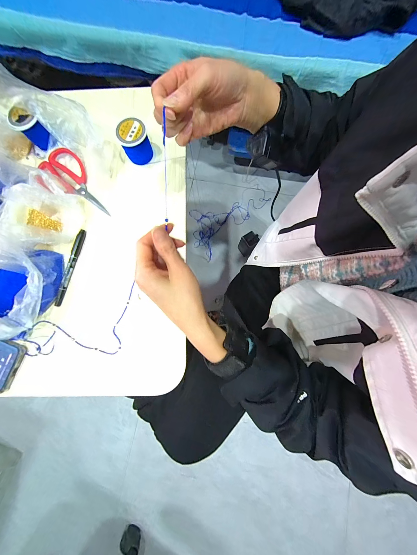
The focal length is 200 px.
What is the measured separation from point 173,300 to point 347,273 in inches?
8.91

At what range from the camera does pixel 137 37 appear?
48.8cm

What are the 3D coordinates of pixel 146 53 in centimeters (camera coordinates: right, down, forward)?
(-15.8, -57.3, 51.2)

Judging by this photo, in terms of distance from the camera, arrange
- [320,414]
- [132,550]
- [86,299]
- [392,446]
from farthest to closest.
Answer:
[132,550], [86,299], [320,414], [392,446]

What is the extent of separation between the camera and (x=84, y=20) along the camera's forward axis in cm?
55.0

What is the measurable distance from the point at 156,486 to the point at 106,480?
0.593ft

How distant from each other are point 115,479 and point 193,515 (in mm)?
301

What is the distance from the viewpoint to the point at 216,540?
67.5cm

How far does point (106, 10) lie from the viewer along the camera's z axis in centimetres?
52.4

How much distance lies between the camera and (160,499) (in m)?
0.710

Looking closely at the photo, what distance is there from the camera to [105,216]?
1.222ft

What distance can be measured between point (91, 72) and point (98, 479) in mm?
1340

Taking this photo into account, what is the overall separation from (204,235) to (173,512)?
102.9cm

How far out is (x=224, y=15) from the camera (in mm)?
484

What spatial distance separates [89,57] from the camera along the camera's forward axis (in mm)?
552

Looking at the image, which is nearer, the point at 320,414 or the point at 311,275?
the point at 320,414

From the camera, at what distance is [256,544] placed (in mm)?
672

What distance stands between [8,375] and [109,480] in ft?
2.271

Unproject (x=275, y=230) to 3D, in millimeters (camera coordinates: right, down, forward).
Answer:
(131, -92, 390)

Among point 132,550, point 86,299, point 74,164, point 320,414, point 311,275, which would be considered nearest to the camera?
point 320,414

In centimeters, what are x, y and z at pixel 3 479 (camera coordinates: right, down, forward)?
(-72.2, 70.9, 70.2)

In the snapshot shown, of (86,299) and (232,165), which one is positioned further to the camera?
(232,165)

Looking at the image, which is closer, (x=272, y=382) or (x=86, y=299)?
(x=272, y=382)
